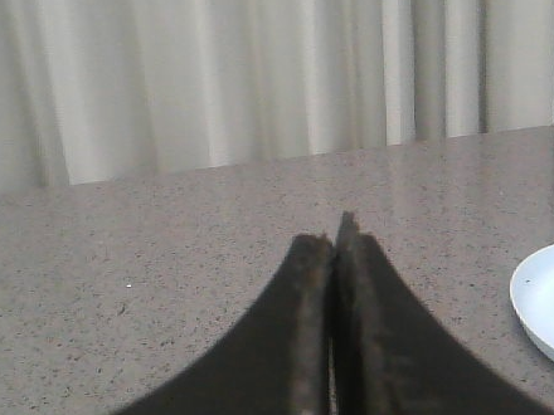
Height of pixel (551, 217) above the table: 0 cm
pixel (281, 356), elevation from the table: 22 cm
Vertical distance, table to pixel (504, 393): 22 cm
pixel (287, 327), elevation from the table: 22 cm
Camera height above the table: 27 cm
